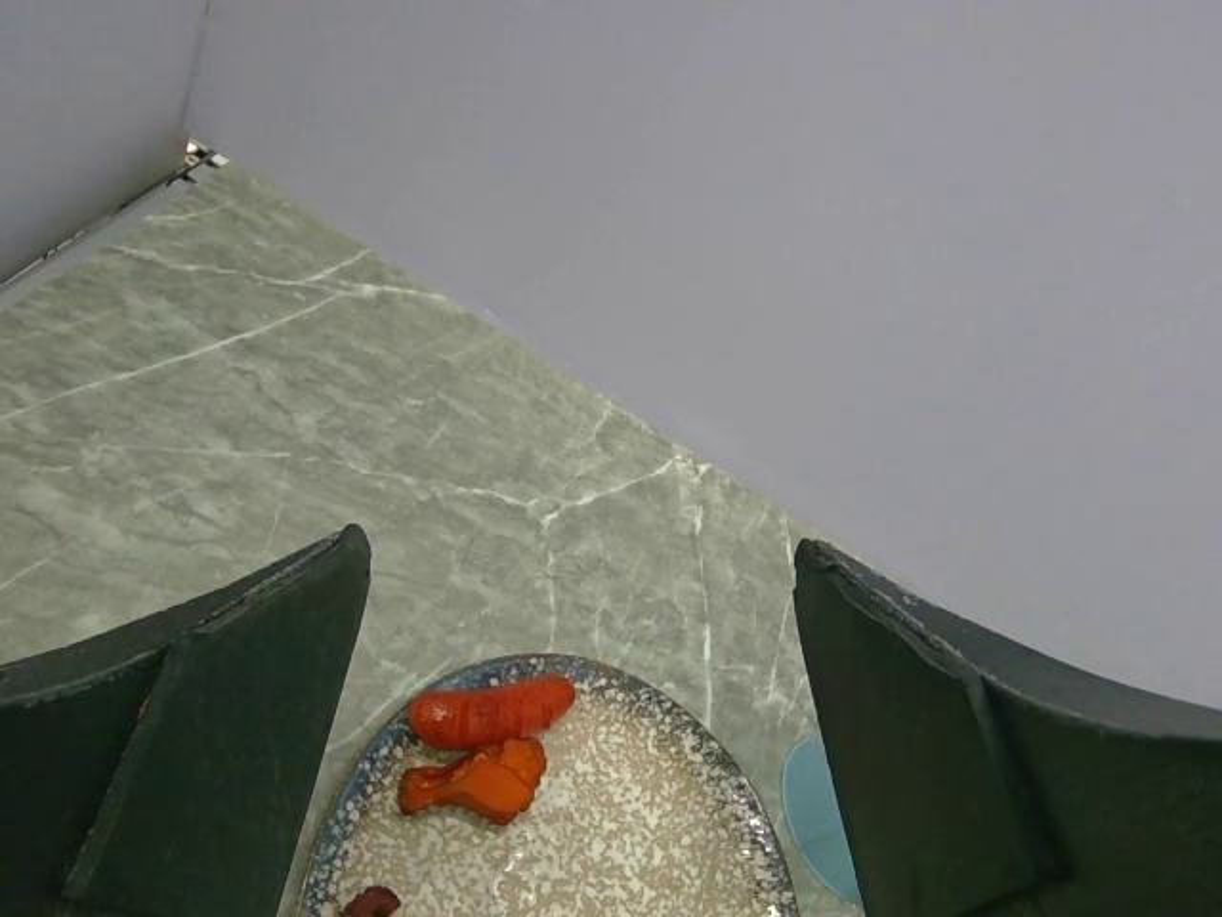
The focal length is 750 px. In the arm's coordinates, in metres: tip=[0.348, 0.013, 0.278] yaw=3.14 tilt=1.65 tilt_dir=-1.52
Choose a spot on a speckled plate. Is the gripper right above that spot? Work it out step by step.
Speckled plate: at (646, 822)
Where the gripper would land: (249, 881)
Error right in the picture ≈ 0.193 m
Error up in the picture ≈ 0.060 m
Picture right, in the arm's axes = (cos(yaw), sin(yaw)) = (cos(3.14), sin(3.14)) = (-1.000, 0.002)
Picture up, in the arm's axes = (-sin(yaw), cos(yaw)) = (-0.002, -1.000)
Move = error right × picture right + error up × picture up = 0.193 × (-1.000, 0.002) + 0.060 × (-0.002, -1.000) = (-0.193, -0.060) m
Goal = tip + move = (0.348, 0.013) + (-0.193, -0.060) = (0.155, -0.047) m
Distance to move = √((-0.193)² + (-0.060)²) = 0.202 m
Lined up (within 0.02 m)? 0.202 ≥ 0.02, so no
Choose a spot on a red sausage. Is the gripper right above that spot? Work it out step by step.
Red sausage: at (510, 711)
Where the gripper would land: (249, 881)
Error right in the picture ≈ 0.089 m
Error up in the picture ≈ 0.083 m
Picture right, in the arm's axes = (cos(yaw), sin(yaw)) = (cos(3.14), sin(3.14)) = (-1.000, 0.002)
Picture up, in the arm's axes = (-sin(yaw), cos(yaw)) = (-0.002, -1.000)
Move = error right × picture right + error up × picture up = 0.089 × (-1.000, 0.002) + 0.083 × (-0.002, -1.000) = (-0.089, -0.083) m
Goal = tip + move = (0.348, 0.013) + (-0.089, -0.083) = (0.259, -0.070) m
Distance to move = √((-0.089)² + (-0.083)²) = 0.122 m
Lined up (within 0.02 m)? 0.122 ≥ 0.02, so no
